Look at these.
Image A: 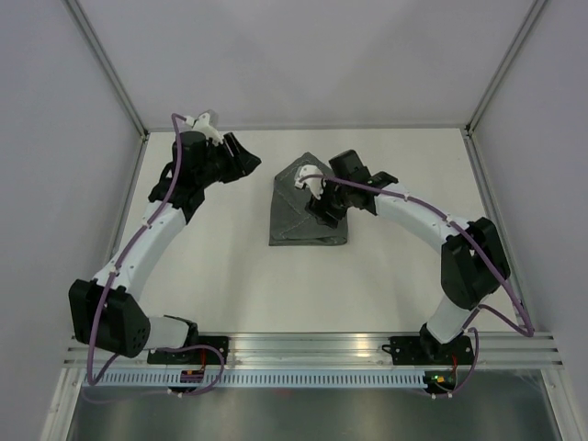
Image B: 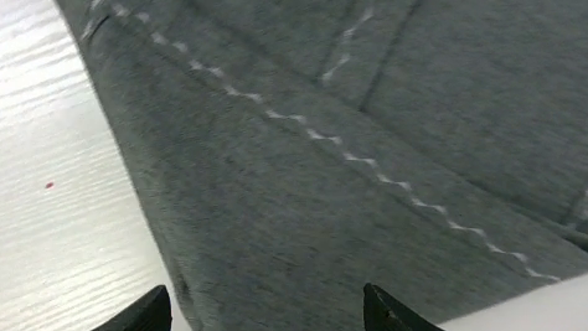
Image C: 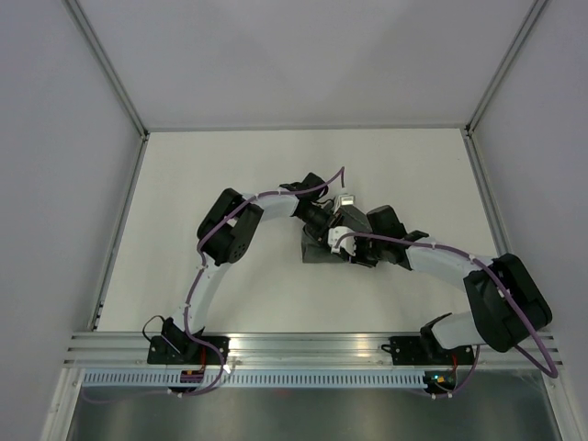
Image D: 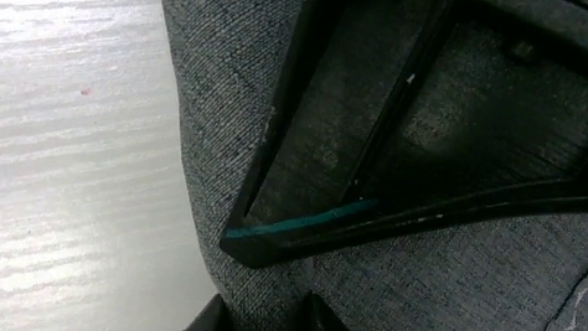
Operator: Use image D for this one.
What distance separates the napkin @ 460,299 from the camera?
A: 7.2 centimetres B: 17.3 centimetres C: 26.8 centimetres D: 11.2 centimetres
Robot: B
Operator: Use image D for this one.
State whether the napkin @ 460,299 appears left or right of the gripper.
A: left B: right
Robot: B
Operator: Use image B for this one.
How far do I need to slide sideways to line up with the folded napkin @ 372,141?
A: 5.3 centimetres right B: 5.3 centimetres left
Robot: A
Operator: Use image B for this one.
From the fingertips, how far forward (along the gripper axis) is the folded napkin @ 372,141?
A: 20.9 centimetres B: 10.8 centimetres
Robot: B
